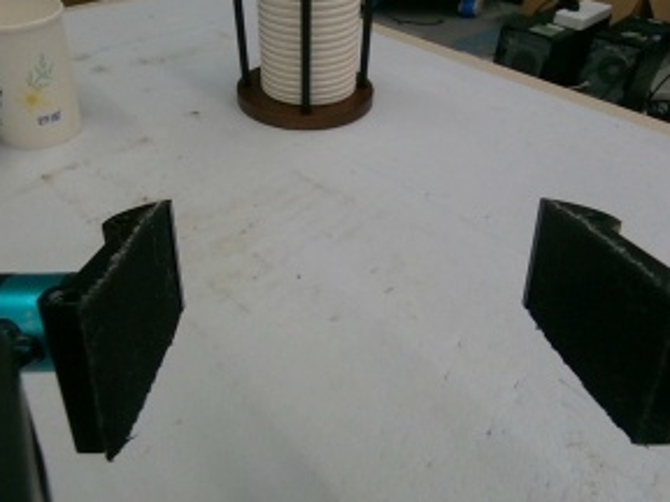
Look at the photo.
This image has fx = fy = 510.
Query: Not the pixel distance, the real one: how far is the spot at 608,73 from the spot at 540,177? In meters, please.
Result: 1.507 meters
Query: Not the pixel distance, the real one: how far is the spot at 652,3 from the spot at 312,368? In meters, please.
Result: 2.481 meters
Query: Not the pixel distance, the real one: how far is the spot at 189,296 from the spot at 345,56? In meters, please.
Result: 0.216 meters
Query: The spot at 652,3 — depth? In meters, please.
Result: 2.073 meters
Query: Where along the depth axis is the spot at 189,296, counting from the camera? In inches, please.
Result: 9.3 inches
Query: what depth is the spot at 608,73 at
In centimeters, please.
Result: 157.3 centimeters
